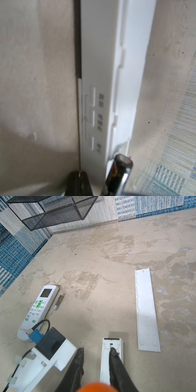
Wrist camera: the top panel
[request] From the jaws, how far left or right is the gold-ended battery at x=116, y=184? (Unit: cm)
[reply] right: 2.1 centimeters
